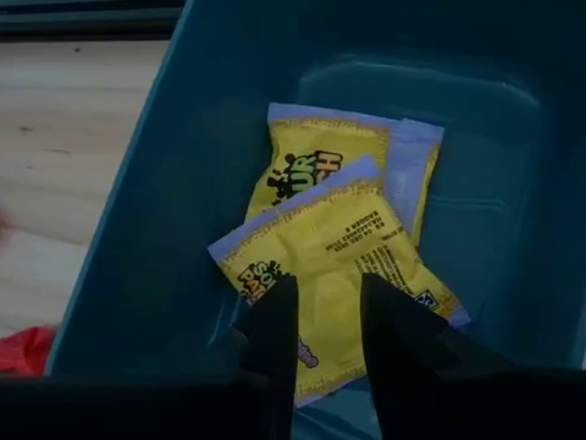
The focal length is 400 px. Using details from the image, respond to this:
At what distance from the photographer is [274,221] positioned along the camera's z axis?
0.171 meters

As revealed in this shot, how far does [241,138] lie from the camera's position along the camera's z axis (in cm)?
17.8

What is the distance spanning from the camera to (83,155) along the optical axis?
0.238m

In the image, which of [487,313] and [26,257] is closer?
[487,313]

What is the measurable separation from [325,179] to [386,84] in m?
0.058

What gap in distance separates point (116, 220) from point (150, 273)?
0.027m

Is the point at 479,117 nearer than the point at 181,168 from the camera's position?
No

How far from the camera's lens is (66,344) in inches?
4.71

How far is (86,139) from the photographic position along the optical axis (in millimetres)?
240

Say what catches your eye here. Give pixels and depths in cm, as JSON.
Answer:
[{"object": "teal tray", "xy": [194, 183], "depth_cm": 15.8}]

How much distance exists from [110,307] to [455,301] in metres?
0.126

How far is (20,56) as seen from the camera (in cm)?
27.4

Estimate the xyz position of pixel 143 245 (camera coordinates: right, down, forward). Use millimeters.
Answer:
(-53, 9, 140)

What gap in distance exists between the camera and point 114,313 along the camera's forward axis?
0.438ft

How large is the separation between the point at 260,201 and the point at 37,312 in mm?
148

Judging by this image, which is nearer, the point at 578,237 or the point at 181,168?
the point at 578,237

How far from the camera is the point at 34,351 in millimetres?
200

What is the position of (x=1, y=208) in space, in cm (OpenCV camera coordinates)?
(-18.5, -0.7, 24.6)
